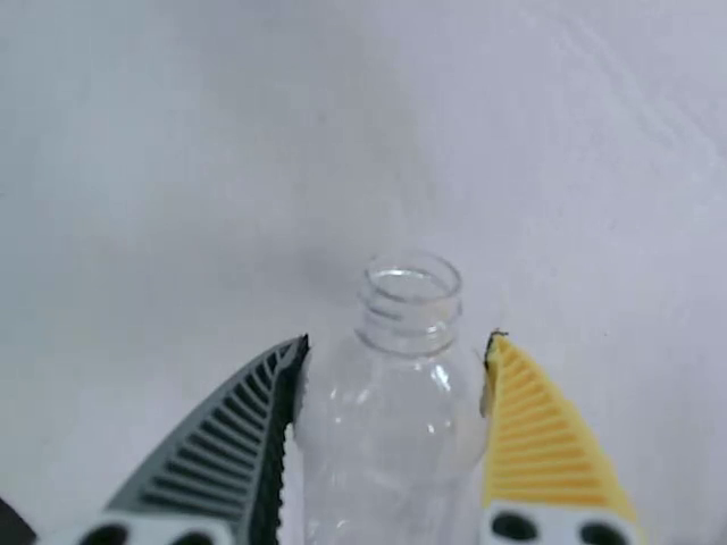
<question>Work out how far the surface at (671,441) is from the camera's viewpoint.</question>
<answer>About 18.0 centimetres.</answer>
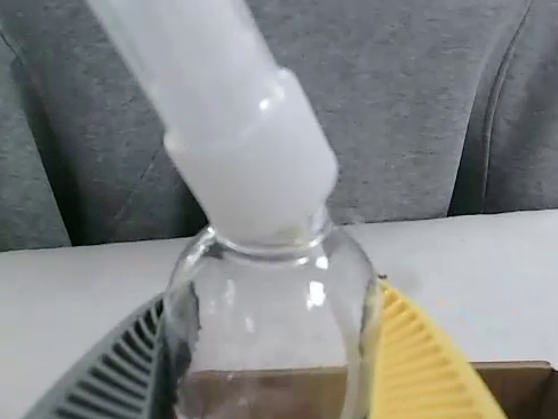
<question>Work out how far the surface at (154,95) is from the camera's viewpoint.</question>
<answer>About 8.2 centimetres.</answer>
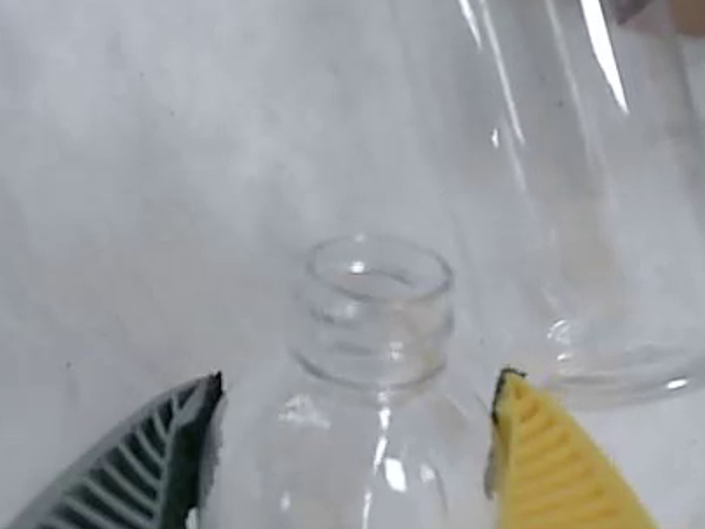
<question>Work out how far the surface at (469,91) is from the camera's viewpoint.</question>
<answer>About 15.7 centimetres.</answer>
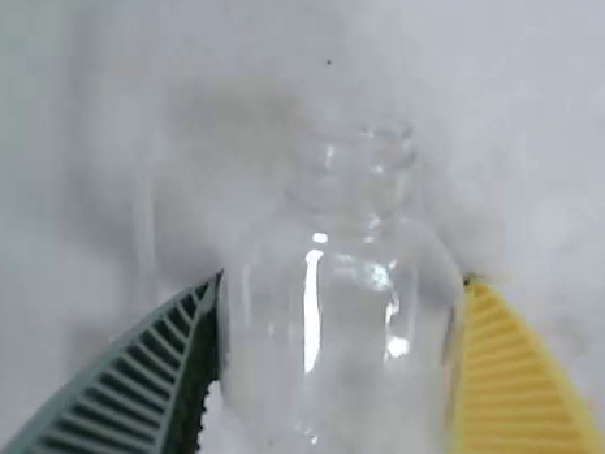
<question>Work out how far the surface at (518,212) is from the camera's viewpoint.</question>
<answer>About 12.1 centimetres.</answer>
